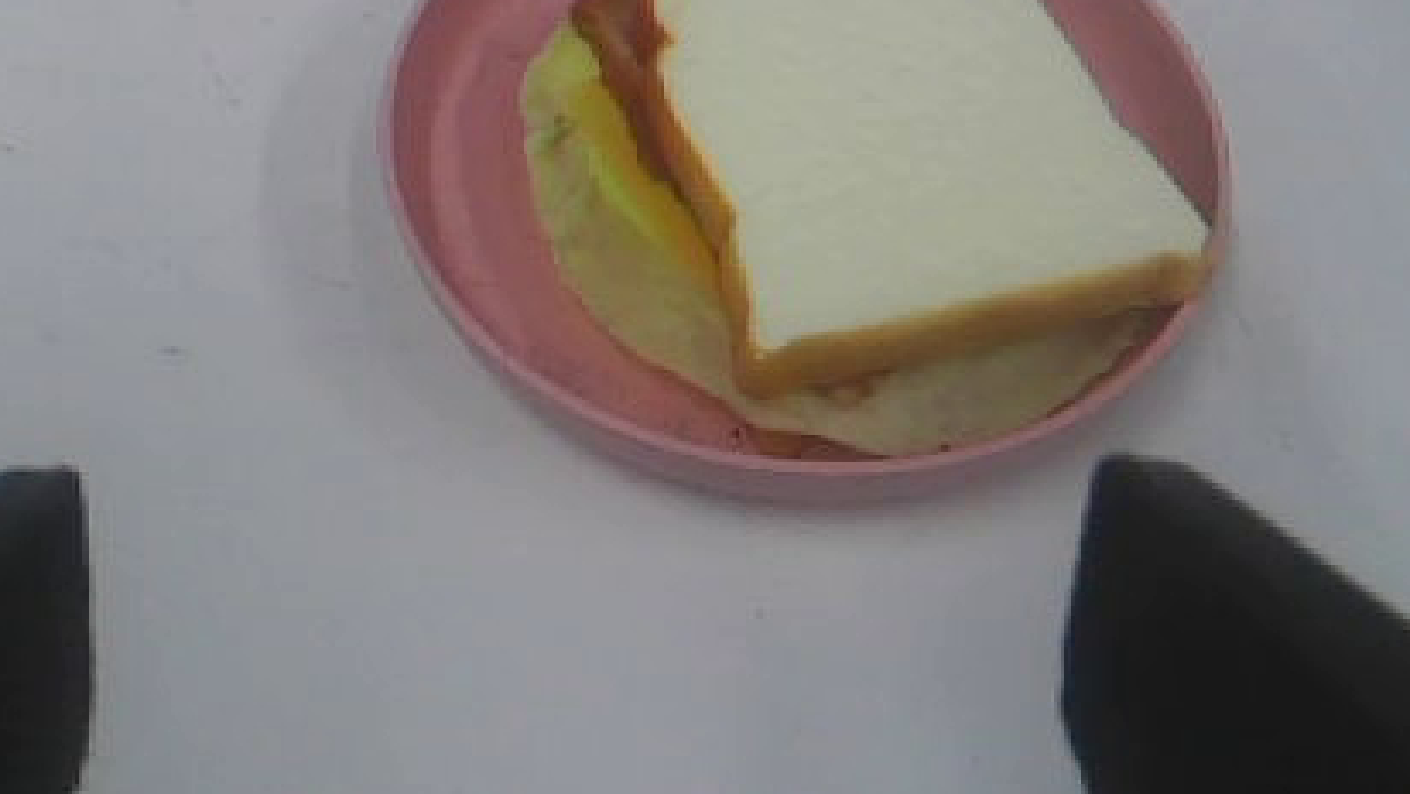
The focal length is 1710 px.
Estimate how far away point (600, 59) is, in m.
0.437
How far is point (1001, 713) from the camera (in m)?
0.364
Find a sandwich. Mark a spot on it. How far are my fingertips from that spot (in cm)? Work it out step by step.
Where the fingertips would meet: at (583, 590), depth ≈ 12.0 cm
Sandwich: at (836, 176), depth ≈ 39.0 cm
Ahead = object depth − fingertip depth = 39.0 − 12.0 = 27.0 cm
Right of the fingertips ≈ 5.8 cm
Down from the fingertips ≈ -2.4 cm
Distance = √(ahead² + right² + down²) = √(27.0² + 5.8² + (-2.4)²) = 27.7 cm
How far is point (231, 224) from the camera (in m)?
0.444
